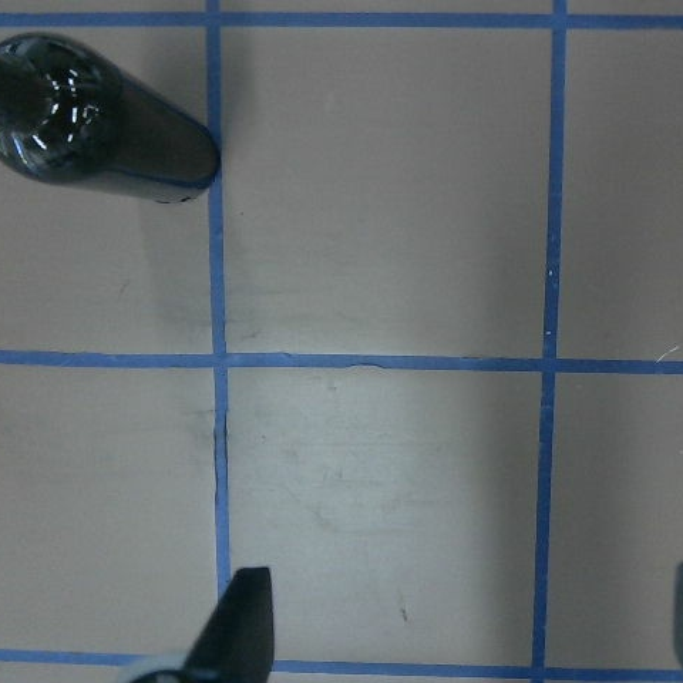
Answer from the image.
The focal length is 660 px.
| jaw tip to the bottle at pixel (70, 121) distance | 10.8 in |
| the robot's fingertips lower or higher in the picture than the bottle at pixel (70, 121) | lower |
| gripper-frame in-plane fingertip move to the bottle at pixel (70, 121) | 6.8 in left; 5.7 in up |
